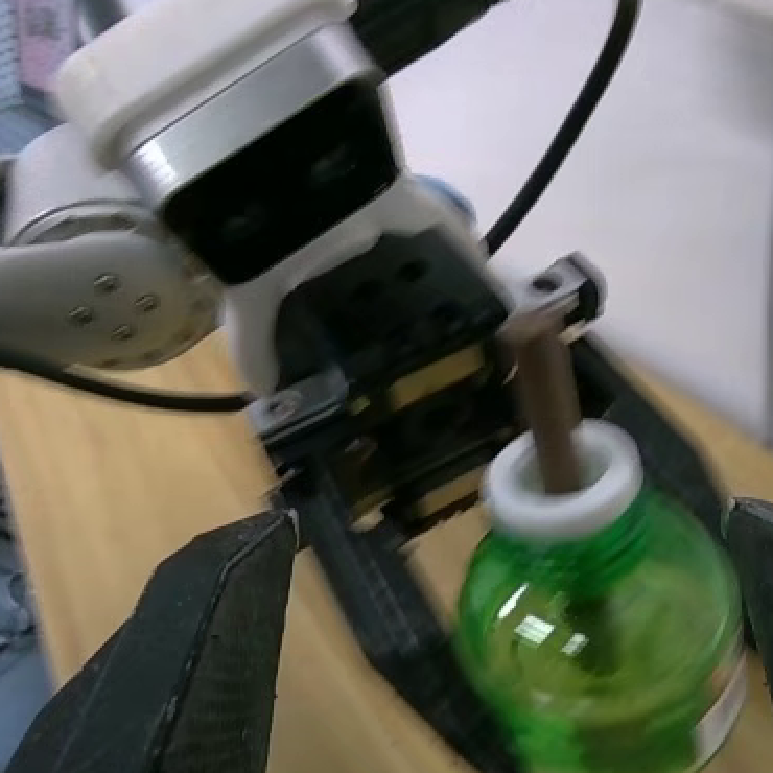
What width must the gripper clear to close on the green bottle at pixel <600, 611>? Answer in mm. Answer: Around 39 mm across.
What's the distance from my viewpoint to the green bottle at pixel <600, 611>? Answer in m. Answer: It's 0.109 m away.
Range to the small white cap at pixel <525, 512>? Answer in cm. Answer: Somewhere near 10.6 cm.
